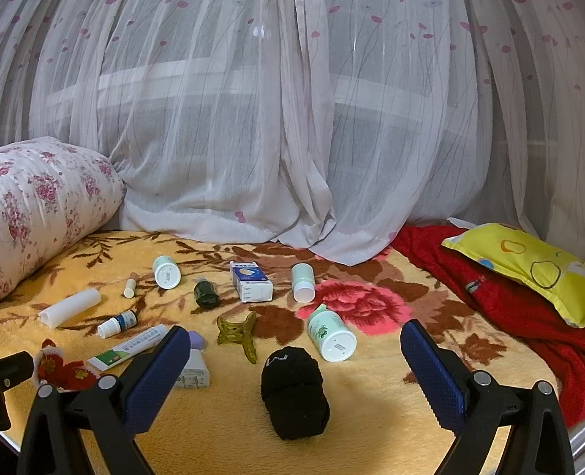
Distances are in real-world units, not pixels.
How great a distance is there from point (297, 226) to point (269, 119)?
28.2 cm

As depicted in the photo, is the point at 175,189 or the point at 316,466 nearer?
the point at 316,466

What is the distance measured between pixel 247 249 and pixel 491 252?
0.555 meters

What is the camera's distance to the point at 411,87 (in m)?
0.565

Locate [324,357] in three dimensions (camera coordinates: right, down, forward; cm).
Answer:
(3.8, 14.1, 28.1)

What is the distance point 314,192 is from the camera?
589 millimetres

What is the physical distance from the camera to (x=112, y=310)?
12.45 inches

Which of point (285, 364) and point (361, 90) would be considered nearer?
point (285, 364)

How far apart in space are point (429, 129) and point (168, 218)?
28.89 inches

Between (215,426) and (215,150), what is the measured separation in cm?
60.7

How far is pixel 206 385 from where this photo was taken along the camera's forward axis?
8.09 inches

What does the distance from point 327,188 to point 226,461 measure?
54.9cm

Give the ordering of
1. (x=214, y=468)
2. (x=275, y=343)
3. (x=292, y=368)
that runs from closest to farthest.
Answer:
(x=214, y=468) → (x=292, y=368) → (x=275, y=343)

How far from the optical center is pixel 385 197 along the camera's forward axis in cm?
60.3

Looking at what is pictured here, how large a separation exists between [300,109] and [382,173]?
252 mm

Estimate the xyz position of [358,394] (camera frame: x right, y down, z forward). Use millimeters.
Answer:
(63, 149, 209)

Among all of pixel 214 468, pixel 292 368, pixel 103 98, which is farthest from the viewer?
pixel 103 98

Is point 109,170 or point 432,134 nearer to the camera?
point 432,134

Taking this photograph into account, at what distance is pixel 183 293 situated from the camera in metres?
0.396

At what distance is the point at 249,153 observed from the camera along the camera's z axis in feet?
2.017

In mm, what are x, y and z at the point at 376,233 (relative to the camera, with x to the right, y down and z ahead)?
(196, -10, 590)

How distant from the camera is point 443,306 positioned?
1.385 feet

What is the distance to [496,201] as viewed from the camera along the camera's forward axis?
632mm
